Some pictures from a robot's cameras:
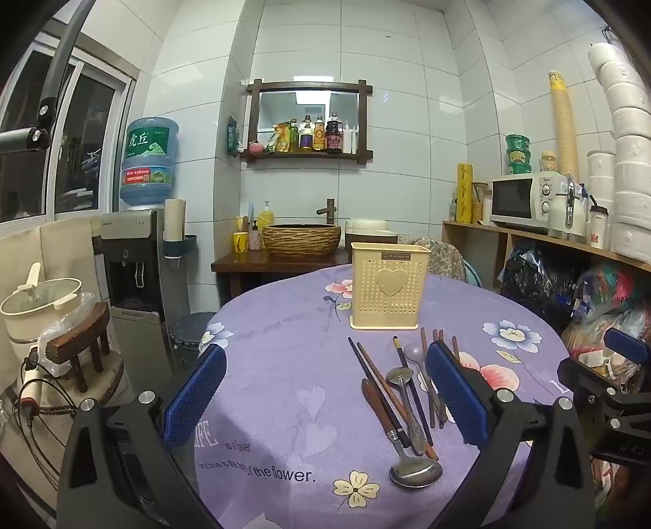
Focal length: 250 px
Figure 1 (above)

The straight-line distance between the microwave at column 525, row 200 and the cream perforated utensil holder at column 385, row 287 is 937 millimetres.
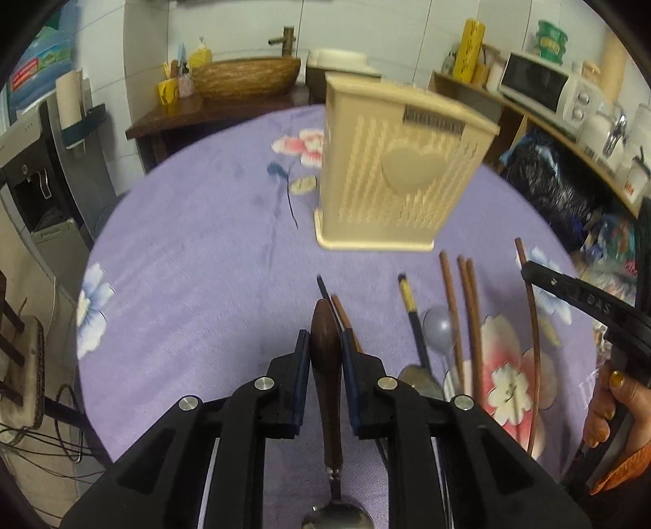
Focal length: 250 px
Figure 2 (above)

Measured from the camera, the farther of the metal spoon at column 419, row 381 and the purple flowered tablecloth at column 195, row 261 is the purple flowered tablecloth.
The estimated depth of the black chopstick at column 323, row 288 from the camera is 214 millimetres.
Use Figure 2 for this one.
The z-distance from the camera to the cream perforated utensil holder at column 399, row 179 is 186 millimetres.
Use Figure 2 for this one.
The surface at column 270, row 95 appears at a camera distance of 633 millimetres.
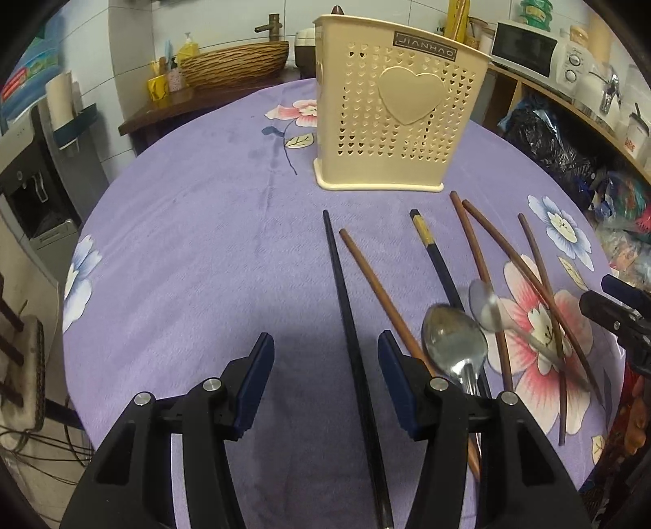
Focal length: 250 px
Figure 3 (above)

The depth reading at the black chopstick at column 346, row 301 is 151 millimetres.
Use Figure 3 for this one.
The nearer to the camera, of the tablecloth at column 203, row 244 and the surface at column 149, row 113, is the tablecloth at column 203, row 244.
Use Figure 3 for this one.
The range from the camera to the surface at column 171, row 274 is 154 millimetres.
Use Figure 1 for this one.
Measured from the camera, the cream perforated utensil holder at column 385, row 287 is 433 millimetres away.
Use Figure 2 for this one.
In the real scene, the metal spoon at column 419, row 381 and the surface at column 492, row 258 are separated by 207 millimetres, point to point.
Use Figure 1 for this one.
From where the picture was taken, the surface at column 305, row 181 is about 1391 millimetres away.
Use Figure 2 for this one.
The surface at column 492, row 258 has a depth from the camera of 272 millimetres.
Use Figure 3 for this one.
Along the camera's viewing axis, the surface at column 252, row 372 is 81 millimetres out.
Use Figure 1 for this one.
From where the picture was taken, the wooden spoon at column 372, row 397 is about 265 millimetres away.
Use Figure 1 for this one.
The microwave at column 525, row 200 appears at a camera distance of 813 millimetres.
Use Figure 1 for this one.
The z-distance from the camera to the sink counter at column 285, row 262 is 1050 millimetres.
